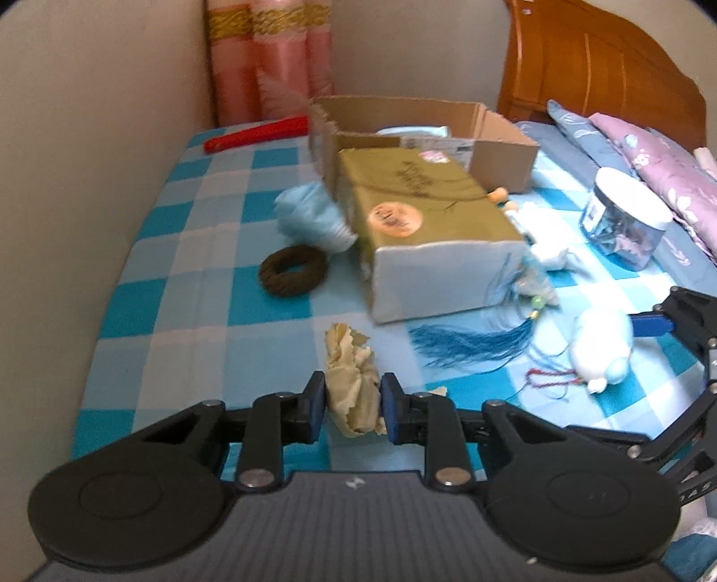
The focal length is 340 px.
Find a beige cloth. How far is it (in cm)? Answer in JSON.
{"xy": [352, 374], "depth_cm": 14.2}
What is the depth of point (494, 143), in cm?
27.8
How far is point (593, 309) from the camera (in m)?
0.180
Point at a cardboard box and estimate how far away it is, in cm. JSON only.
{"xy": [439, 249], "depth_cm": 17.2}
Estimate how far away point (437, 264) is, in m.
0.178
